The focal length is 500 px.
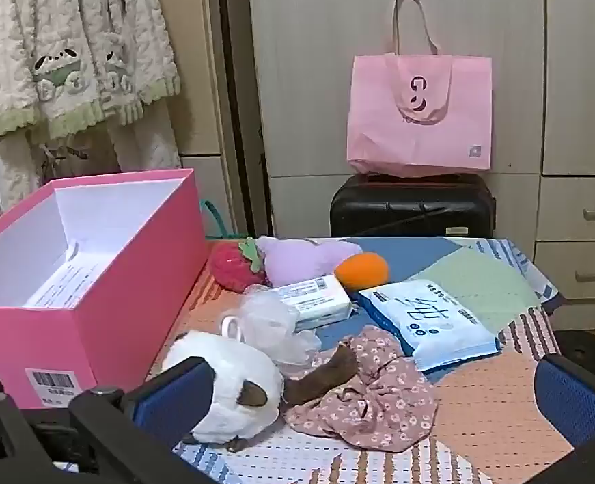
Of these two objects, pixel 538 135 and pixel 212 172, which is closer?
pixel 538 135

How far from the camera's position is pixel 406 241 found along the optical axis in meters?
0.579

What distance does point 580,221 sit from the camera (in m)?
1.165

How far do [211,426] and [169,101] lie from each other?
124.3 cm

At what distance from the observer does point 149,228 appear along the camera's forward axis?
1.422 ft

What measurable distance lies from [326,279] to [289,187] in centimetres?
85.3

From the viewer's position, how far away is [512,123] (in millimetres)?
1100

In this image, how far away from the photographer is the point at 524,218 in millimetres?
1197

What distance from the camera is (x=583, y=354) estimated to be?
47.61 inches

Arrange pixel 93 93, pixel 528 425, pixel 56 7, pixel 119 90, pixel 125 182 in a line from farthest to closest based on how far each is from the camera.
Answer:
pixel 119 90 → pixel 93 93 → pixel 56 7 → pixel 125 182 → pixel 528 425

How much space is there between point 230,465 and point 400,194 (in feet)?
2.715

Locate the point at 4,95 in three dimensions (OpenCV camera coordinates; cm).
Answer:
(-60.7, -29.2, 88.3)

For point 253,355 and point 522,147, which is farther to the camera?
point 522,147

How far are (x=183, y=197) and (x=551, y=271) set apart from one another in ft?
3.574

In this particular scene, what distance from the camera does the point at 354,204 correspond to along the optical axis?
1068mm

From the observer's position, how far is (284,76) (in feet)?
3.868

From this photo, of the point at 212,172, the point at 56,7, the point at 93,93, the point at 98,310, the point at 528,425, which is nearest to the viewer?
the point at 528,425

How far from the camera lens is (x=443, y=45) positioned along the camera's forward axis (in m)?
1.059

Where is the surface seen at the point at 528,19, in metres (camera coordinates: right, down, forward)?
(0.505, -0.509, 0.984)

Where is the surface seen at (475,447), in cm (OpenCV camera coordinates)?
(11.3, 13.5, 29.8)

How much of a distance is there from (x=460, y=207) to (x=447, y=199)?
0.034 m

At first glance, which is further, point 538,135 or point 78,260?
point 538,135

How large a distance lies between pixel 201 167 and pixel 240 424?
1229 millimetres
